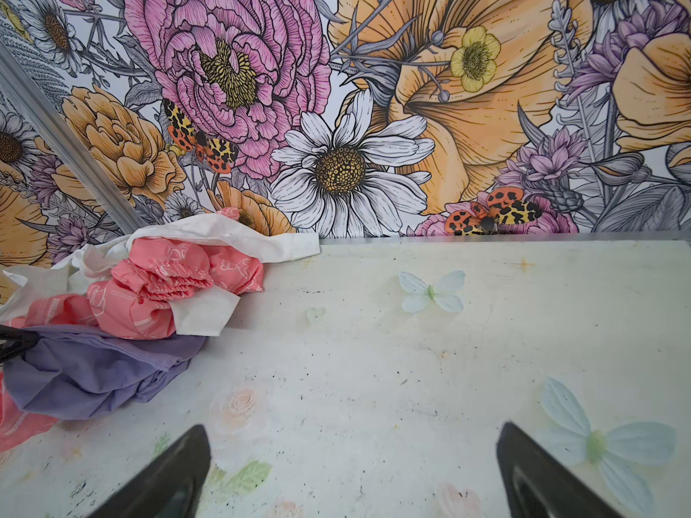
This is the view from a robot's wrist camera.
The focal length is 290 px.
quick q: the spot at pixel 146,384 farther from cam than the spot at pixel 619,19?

Yep.

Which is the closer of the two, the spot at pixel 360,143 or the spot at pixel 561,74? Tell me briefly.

The spot at pixel 561,74 is closer to the camera.

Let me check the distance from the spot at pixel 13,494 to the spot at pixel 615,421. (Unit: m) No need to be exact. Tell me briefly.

Straight line: 0.73 m.

